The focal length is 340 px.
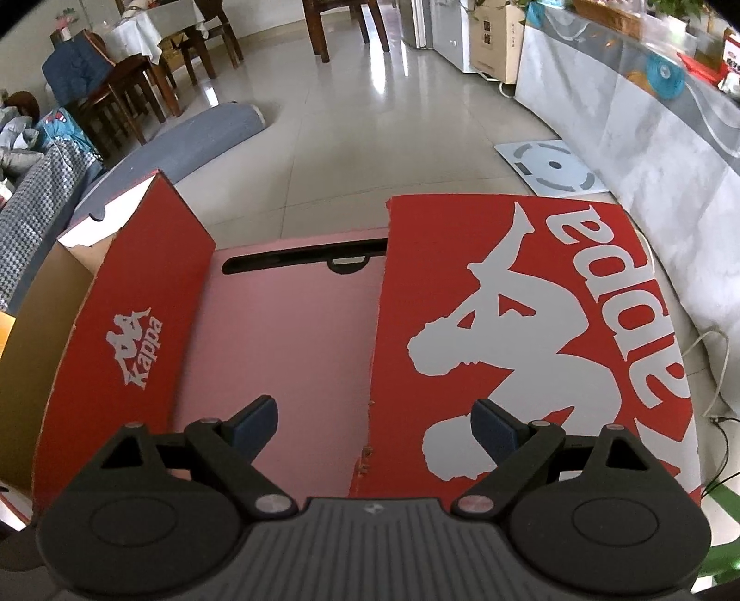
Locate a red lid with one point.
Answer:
(532,324)

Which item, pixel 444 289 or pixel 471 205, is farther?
pixel 471 205

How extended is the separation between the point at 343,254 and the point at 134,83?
1.999 m

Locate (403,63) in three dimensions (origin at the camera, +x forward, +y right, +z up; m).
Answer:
(1.360, 0.155, 1.270)

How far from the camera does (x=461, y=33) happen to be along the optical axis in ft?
3.337

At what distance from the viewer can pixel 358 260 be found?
33.2 centimetres

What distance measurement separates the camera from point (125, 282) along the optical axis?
21.4 centimetres

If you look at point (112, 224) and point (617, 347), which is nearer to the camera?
point (617, 347)

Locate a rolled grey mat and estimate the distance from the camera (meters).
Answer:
[194,139], 0.979 meters

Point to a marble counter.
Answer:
(648,130)

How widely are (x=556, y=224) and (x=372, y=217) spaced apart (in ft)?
1.730

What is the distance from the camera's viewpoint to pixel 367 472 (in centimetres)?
18.5

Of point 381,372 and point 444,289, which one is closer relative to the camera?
point 381,372

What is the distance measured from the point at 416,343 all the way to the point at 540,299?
0.097m

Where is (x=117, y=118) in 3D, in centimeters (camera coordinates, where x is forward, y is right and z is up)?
(152.1, -170.6, 134.2)

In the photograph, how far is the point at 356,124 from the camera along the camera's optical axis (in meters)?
1.012

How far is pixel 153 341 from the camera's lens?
0.241 m

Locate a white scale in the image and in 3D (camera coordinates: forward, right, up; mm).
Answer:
[553, 167], at (755, 477, 402)

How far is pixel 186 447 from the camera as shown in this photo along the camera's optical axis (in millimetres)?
77

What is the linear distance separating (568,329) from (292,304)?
236 mm

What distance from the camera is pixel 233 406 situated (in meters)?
0.269
